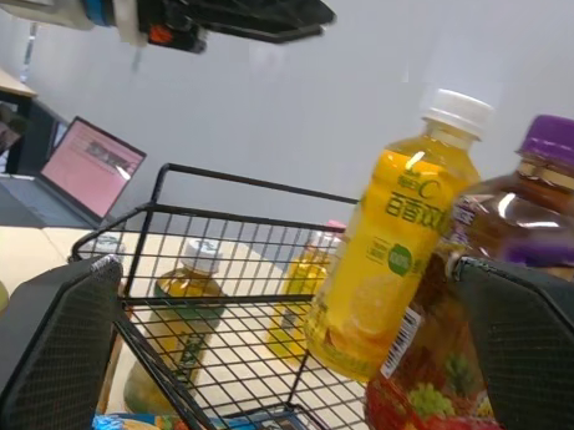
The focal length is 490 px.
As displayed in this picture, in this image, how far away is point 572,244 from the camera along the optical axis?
18.4 cm

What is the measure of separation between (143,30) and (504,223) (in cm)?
21.3

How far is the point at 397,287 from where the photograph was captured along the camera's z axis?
0.245 meters

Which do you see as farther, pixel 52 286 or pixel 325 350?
pixel 325 350

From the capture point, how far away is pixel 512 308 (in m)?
0.085

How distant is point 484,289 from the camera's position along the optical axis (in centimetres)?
9.5

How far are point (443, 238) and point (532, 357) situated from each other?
135mm

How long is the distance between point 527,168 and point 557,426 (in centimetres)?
14.5

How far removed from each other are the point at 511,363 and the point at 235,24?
0.226 meters

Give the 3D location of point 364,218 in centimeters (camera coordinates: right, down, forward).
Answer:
(4.0, 0.2, 25.8)

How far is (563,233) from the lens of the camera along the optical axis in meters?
0.185

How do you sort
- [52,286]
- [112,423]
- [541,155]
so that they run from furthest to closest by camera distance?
1. [112,423]
2. [541,155]
3. [52,286]

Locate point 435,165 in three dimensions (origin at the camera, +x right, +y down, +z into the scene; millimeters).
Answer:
(71, -24, 241)

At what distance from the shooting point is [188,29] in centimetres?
27.0

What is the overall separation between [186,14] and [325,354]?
20.0cm

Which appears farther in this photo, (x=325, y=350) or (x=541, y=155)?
(x=325, y=350)

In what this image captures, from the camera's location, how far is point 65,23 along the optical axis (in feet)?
0.941

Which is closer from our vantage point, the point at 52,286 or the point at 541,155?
the point at 52,286

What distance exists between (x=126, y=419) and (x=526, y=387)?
0.811 ft

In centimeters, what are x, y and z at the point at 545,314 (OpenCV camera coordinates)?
(3.9, 1.5, 7.6)

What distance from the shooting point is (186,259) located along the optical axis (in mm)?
376

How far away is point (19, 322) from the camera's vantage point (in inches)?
2.56

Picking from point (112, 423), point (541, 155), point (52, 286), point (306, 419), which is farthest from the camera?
point (306, 419)
